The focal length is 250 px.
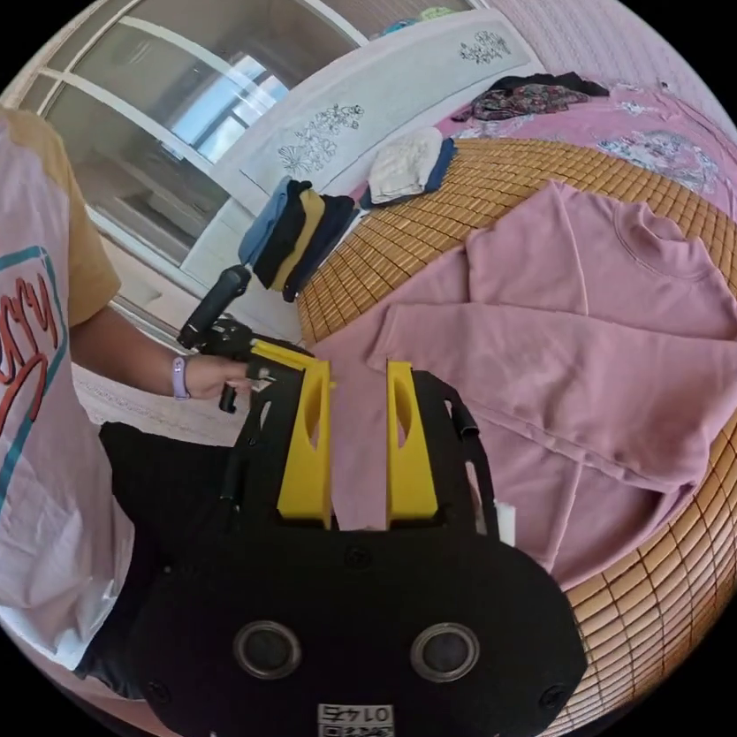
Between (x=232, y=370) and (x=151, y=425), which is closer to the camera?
(x=232, y=370)

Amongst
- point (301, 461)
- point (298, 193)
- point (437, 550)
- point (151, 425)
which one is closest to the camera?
point (437, 550)

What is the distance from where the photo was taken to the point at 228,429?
4.706 feet

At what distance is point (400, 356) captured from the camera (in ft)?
1.382

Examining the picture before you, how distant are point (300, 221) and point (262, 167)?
0.585m

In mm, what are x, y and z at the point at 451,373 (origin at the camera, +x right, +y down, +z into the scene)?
(121, 7, 351)

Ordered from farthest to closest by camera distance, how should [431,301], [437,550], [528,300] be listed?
[431,301]
[528,300]
[437,550]

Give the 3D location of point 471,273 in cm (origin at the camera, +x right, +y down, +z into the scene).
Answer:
(18.4, -16.7, 40.0)

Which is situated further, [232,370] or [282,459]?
[232,370]

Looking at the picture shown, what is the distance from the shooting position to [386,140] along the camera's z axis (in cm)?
87.6

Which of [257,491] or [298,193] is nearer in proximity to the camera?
[257,491]

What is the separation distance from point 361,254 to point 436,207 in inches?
9.78

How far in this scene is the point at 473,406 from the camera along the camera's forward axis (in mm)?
311

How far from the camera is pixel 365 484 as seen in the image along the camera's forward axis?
14.00 inches

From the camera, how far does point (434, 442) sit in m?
0.078

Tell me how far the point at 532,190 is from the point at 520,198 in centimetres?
4.1

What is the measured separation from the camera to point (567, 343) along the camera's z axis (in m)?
0.261

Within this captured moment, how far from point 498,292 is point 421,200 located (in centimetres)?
46.4

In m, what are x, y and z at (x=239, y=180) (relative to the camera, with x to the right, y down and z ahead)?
(-0.600, -0.876, 0.861)

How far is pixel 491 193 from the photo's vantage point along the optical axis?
0.455 meters

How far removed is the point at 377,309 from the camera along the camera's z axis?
0.510 m

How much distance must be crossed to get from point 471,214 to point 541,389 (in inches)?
16.67

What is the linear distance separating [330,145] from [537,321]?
3.867 feet
